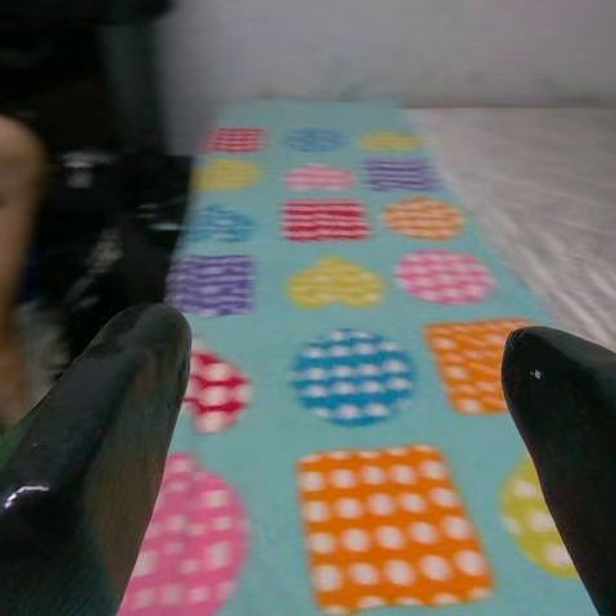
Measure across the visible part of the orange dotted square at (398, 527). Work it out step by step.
Real span ≈ 13.7 cm
Endpoints: (305, 535), (469, 521)
Apparent span = √((469 − 305)² + (535 − 521)²) = 165 px
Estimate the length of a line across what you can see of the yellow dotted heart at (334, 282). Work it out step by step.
Real span ≈ 12.3 cm
Endpoints: (291, 282), (383, 282)
Apparent span = 383 − 291 = 92 px
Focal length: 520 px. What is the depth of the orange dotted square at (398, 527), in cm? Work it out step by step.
Depth = focal length × real span ÷ apparent span = 520 × 13.7 ÷ 165 = 43.2 cm
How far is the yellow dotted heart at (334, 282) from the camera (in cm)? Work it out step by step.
Depth = focal length × real span ÷ apparent span = 520 × 12.3 ÷ 92 = 69.5 cm
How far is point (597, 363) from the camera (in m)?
0.08
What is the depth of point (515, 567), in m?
0.40
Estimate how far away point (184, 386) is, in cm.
10.0
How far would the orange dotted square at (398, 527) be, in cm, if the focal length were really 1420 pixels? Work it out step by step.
Depth = focal length × real span ÷ apparent span = 1420 × 13.7 ÷ 165 = 117.9 cm
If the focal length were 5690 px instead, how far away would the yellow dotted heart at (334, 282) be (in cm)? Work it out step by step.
Depth = focal length × real span ÷ apparent span = 5690 × 12.3 ÷ 92 = 760.7 cm
